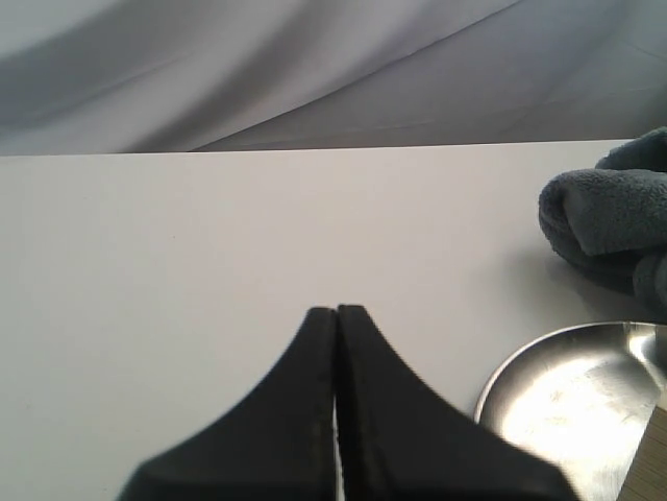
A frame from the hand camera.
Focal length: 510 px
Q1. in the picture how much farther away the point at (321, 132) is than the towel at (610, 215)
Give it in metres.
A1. 0.786m

